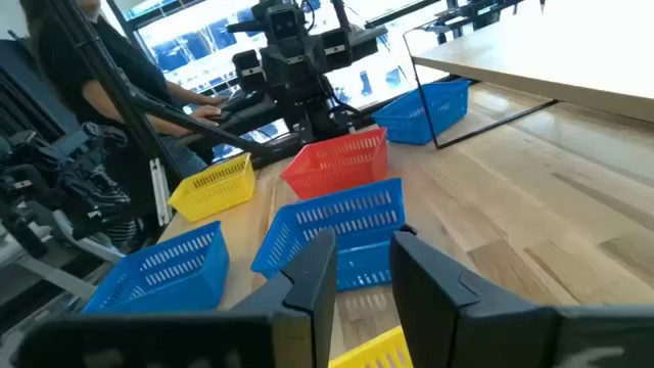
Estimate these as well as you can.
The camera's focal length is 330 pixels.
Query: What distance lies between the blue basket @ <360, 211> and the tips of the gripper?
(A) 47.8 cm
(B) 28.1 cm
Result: B
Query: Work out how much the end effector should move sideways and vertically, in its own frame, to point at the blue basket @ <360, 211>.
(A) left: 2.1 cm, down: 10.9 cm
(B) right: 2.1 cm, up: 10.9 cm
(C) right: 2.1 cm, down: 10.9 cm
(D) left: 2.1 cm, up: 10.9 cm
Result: C
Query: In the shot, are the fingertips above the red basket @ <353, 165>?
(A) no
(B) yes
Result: A
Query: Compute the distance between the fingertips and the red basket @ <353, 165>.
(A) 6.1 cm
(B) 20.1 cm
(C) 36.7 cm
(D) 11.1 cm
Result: C
